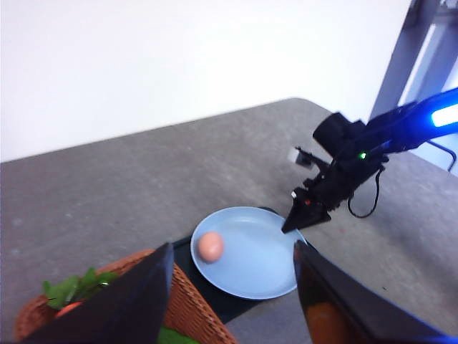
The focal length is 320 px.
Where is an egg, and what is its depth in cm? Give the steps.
Pixel: (210, 246)
Endpoints: (210, 231), (210, 262)
Apparent span = 262 - 231 = 31 px
True span: about 5.2 cm
Distance = focal length * true span / apparent span = 320 * 5.2 / 31 = 53.7 cm
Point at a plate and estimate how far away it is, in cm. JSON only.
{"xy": [257, 257], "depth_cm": 56.5}
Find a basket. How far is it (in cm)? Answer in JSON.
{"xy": [182, 308], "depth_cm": 43.1}
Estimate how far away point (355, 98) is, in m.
1.51
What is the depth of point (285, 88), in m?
1.16
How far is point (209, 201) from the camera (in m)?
0.68
